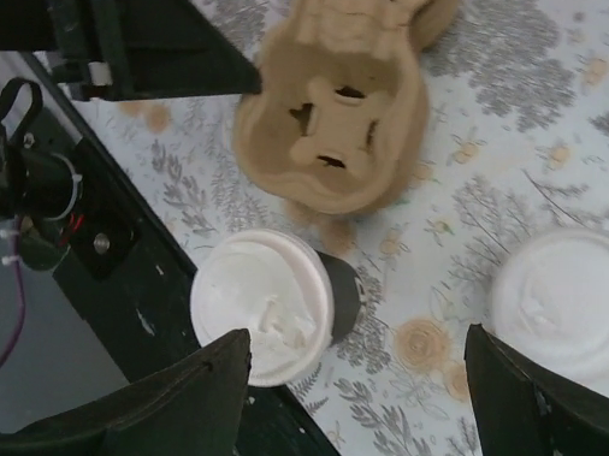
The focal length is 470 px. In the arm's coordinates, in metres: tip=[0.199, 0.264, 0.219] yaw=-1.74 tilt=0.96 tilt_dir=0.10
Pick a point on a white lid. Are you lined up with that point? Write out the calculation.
White lid: at (575, 296)
Going straight down, the gripper lands at: (461, 316)
Gap right in the image ≈ 0.074 m
Gap up in the image ≈ 0.015 m
Image right, in the arm's axes = (cos(yaw), sin(yaw)) = (cos(-1.74), sin(-1.74)) = (-0.168, -0.986)
Image up, in the arm's axes = (-sin(yaw), cos(yaw)) = (0.986, -0.168)
Move = gap right · image right + gap up · image up = 0.074 · (-0.168, -0.986) + 0.015 · (0.986, -0.168) = (0.002, -0.075) m
New position = tip + move = (0.199, 0.264) + (0.002, -0.075) = (0.201, 0.189) m
Distance to move = √(0.002² + (-0.075)²) = 0.075 m
Lined up (within 0.02 m)? 0.075 ≥ 0.02, so no
